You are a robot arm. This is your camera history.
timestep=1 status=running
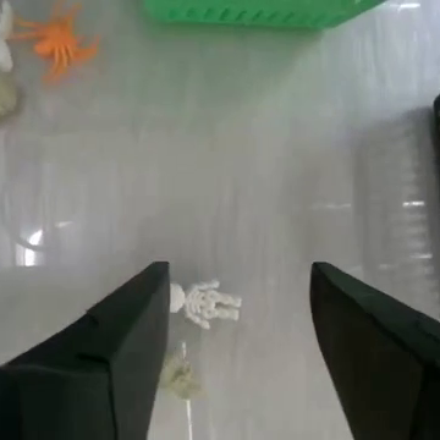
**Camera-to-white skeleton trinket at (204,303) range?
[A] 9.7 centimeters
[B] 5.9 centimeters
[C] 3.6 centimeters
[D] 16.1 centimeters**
D

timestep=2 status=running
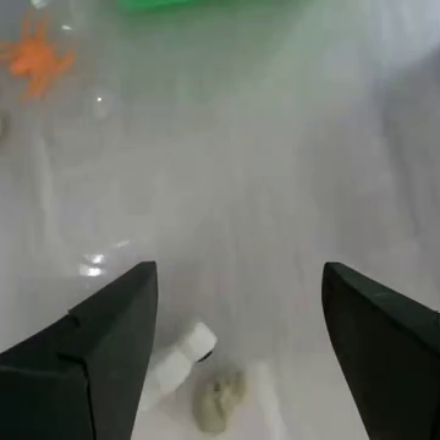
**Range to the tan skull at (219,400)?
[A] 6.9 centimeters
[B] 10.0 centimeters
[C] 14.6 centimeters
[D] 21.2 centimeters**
C

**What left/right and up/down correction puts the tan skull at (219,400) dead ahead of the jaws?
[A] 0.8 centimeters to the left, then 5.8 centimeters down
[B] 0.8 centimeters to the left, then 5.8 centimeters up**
A

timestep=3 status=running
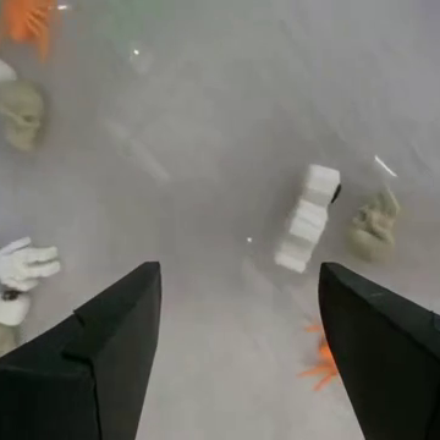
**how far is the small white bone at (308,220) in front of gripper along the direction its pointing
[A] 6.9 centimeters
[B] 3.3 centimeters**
B

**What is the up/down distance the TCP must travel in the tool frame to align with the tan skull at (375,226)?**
0.7 centimeters up.

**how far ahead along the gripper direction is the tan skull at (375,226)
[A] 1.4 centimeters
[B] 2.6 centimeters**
B

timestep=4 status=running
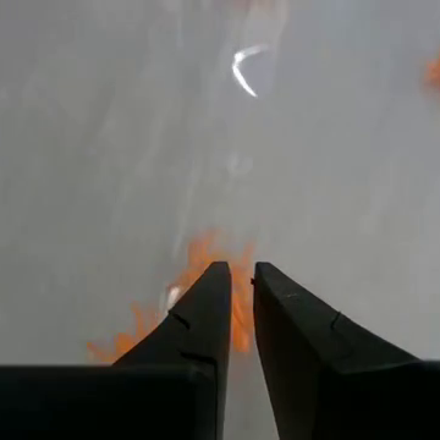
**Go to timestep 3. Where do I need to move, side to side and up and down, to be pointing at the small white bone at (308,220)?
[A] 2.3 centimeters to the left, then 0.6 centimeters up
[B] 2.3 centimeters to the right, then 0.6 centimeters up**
B

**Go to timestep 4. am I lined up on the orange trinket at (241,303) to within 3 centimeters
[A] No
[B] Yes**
B

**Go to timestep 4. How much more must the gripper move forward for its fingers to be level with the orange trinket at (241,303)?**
2.1 centimeters.

